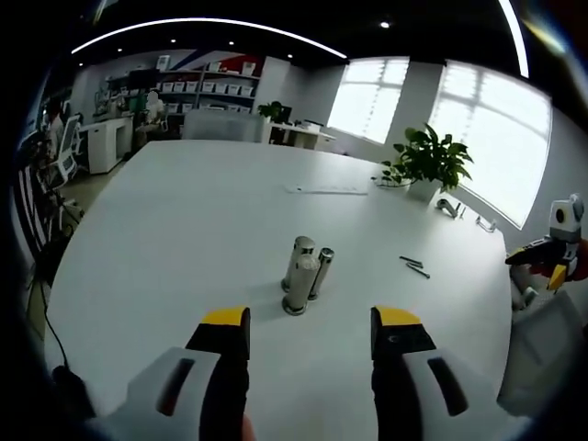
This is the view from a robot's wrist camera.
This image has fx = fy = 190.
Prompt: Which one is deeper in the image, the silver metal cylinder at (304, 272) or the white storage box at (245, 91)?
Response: The white storage box

